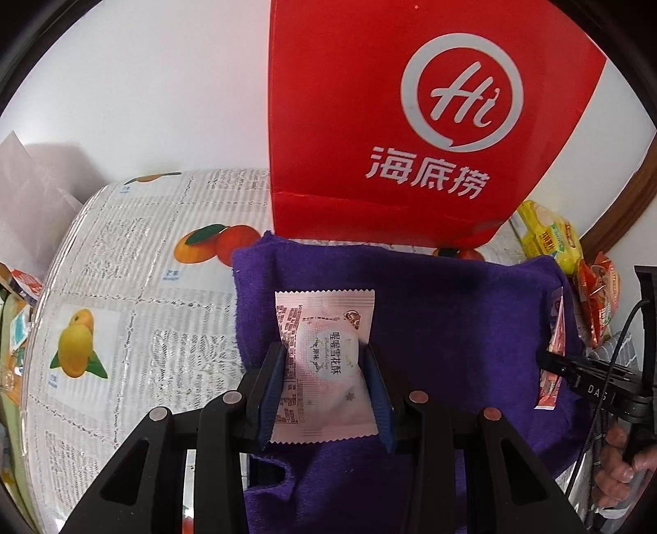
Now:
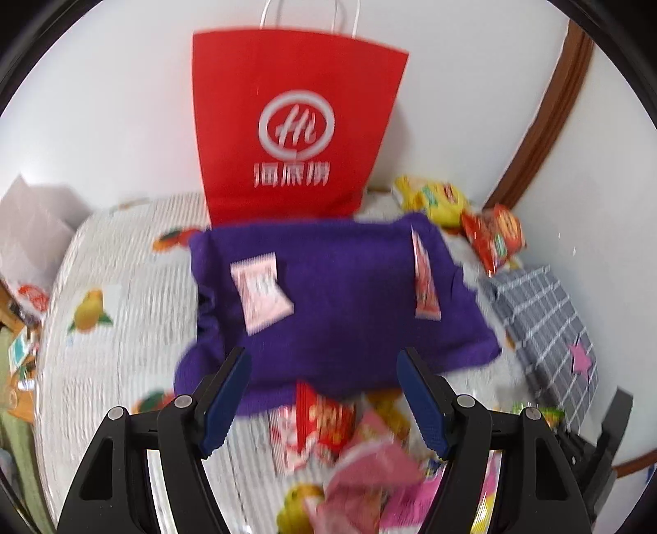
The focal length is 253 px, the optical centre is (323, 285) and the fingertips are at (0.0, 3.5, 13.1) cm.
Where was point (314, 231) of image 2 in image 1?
[441, 271]
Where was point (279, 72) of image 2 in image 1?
out of view
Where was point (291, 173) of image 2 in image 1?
[431, 174]
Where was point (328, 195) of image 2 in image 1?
[466, 217]
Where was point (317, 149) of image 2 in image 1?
[485, 143]
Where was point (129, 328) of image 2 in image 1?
[130, 392]
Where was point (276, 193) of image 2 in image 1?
[393, 200]
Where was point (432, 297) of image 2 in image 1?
[556, 385]
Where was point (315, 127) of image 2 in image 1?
[495, 106]
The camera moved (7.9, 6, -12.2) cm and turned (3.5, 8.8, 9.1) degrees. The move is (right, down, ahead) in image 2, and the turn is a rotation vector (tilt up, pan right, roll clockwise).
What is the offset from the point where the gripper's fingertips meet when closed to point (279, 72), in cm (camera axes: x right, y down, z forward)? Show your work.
Match in image 1: out of view, so can't triangulate
Depth by eye ≈ 17.8 cm
Right of the camera ≈ -4.4 cm
Down from the camera ≈ -20.9 cm
From the fingertips = (right, down, depth) − fingertips = (-4.4, -20.9, 17.8) − (0.0, 3.5, 13.1) = (-4.4, -24.4, 4.7) cm
Between the fingers? no
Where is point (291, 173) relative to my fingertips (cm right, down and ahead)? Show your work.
Match in image 1: (431, 174)
Lens distortion: too large to triangulate
Depth by eye ≈ 28.8 cm
Right of the camera ≈ -4.0 cm
Down from the camera ≈ -13.9 cm
From the fingertips = (right, down, depth) − fingertips = (-4.0, -13.9, 28.8) − (0.0, 3.5, 13.1) = (-4.0, -17.4, 15.7) cm
Between the fingers? no
